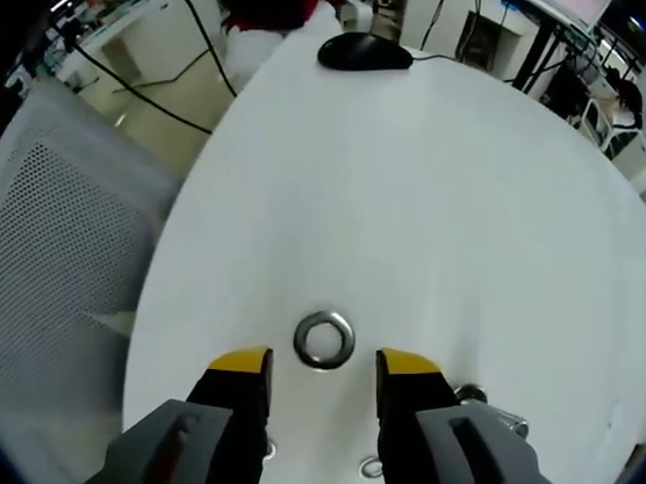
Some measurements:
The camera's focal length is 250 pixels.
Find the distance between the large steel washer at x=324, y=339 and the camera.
133 mm.

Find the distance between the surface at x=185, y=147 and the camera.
1107 mm.

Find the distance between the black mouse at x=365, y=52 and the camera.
202 mm.

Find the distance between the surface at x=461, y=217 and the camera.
158 mm.

